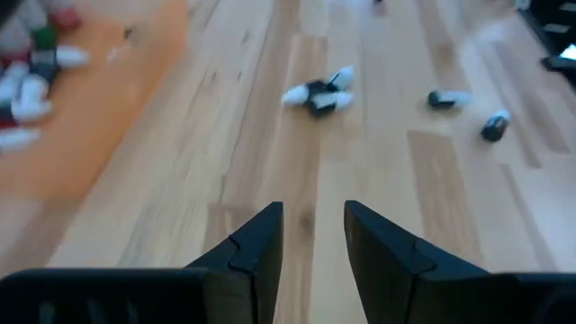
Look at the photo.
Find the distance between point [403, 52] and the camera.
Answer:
roughly 38.2 cm
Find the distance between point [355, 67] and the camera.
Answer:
roughly 35.2 cm
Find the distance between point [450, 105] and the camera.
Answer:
roughly 31.5 cm
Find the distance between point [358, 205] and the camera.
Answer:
roughly 10.1 cm
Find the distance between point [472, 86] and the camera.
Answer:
roughly 35.3 cm
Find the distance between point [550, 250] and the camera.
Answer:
roughly 23.4 cm
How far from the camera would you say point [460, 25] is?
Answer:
roughly 44.2 cm
